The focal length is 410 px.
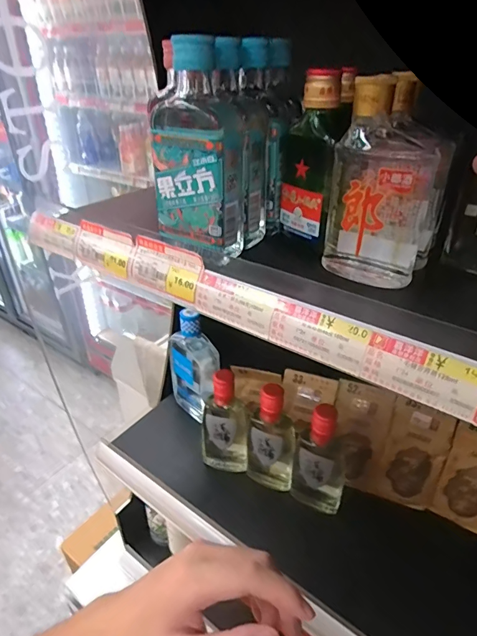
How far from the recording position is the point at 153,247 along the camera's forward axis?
1.056 ft

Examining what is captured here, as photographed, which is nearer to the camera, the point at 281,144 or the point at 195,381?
the point at 281,144

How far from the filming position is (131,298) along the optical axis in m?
2.328

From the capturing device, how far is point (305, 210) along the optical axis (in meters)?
0.333

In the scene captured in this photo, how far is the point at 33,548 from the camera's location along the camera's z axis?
1.734m

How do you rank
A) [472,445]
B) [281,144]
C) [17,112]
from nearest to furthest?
[281,144] < [472,445] < [17,112]

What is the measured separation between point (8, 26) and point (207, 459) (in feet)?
7.539

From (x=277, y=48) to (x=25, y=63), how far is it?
236.7cm

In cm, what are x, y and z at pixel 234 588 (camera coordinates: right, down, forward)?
(-0.3, 17.4, 26.5)

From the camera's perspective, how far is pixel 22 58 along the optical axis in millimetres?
2085

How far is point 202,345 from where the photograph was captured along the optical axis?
62.2cm

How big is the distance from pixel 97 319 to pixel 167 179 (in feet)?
7.815

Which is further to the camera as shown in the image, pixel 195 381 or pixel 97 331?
pixel 97 331

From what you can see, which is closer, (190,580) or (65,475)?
(190,580)

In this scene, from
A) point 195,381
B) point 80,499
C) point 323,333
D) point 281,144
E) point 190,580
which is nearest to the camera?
point 323,333

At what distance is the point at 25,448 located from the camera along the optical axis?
2.194 meters

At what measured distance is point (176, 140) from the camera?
28.8 centimetres

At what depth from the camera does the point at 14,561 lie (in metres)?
1.695

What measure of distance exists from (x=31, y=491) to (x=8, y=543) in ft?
0.857

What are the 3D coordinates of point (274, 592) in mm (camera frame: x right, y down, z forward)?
(23, 174, 261)

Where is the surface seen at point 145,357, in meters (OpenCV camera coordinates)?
(-0.238, 0.101, 1.054)

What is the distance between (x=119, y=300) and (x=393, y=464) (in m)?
2.089

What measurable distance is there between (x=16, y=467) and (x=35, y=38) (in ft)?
6.436
